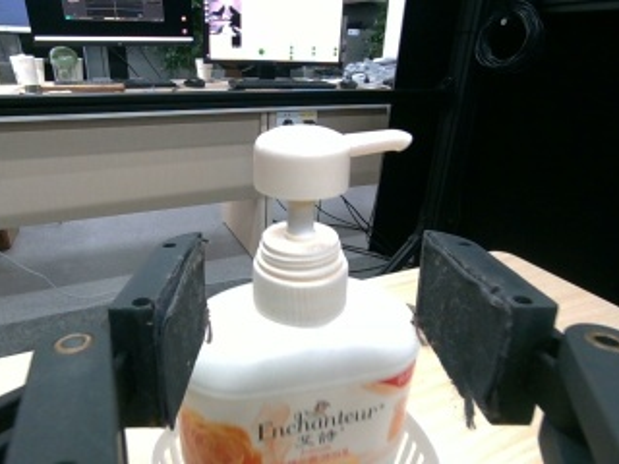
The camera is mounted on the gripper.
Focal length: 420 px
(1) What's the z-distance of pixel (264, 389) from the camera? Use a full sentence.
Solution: Relative to the camera, pixel (264, 389) sits at a depth of 0.14 metres.
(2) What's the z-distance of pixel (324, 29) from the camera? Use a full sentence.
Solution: Relative to the camera, pixel (324, 29) sits at a depth of 1.76 metres.
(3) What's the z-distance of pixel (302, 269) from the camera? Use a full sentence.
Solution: Relative to the camera, pixel (302, 269) sits at a depth of 0.15 metres.
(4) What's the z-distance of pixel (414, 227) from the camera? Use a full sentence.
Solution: Relative to the camera, pixel (414, 227) sits at a depth of 1.55 metres.
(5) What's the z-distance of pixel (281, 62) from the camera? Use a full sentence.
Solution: Relative to the camera, pixel (281, 62) sits at a depth of 1.76 metres.
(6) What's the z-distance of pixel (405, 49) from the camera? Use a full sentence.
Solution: Relative to the camera, pixel (405, 49) sits at a depth of 1.28 metres.
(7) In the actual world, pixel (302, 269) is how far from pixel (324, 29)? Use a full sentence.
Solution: The actual distance between pixel (302, 269) and pixel (324, 29) is close to 1.83 metres.
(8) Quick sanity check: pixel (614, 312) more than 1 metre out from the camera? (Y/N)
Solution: N
